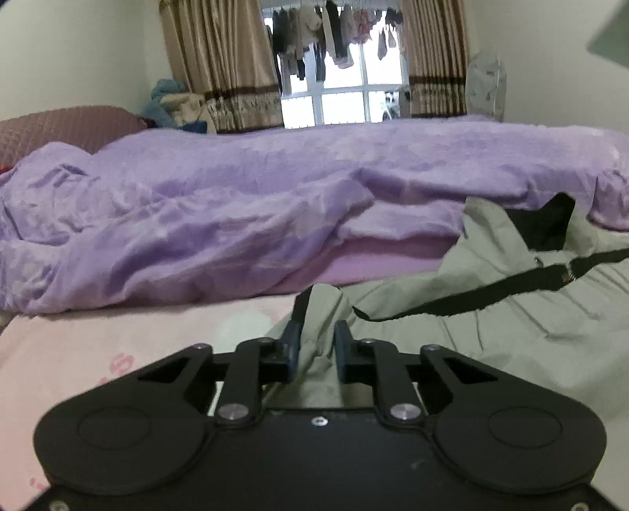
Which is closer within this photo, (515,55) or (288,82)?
(515,55)

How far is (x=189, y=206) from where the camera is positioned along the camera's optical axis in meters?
0.307

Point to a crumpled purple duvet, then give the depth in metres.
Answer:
(235, 204), 0.314 metres

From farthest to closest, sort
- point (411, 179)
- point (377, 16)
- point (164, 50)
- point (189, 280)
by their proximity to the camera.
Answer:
point (377, 16), point (164, 50), point (411, 179), point (189, 280)

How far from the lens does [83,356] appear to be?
0.199 meters

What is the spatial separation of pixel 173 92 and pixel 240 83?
55.5 cm

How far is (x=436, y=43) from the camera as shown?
1774mm

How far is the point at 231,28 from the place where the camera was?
5.175 feet

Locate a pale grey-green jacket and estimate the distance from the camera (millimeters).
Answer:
[491,314], 170 millimeters

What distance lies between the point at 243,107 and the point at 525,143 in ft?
6.212

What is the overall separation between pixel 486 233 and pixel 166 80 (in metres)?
2.449

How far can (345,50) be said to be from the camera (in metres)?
2.422

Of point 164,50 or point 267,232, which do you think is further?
point 164,50

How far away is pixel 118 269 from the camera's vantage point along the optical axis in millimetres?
242

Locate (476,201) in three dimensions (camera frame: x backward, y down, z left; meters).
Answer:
(-0.250, -0.053, -0.148)

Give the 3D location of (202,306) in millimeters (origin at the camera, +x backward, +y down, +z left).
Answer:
(-252, 44, 107)

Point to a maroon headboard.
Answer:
(66, 125)

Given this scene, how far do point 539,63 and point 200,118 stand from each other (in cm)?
238.3

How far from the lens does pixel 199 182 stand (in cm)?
40.9

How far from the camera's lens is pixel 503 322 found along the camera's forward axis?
16.2cm
